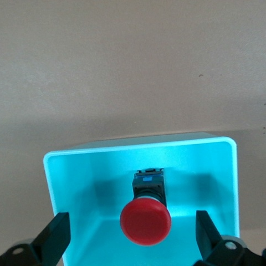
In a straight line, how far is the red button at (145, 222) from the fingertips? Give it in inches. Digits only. 0.6
